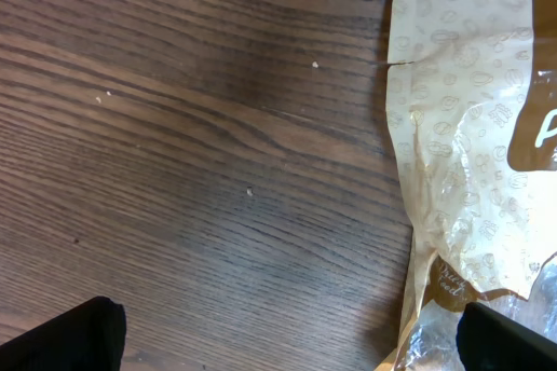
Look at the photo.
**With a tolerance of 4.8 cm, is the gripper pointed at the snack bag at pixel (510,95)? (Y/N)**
N

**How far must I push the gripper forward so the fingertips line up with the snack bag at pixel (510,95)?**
4.4 cm

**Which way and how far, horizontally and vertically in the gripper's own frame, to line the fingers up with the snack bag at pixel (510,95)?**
7.2 cm right, 5.2 cm up

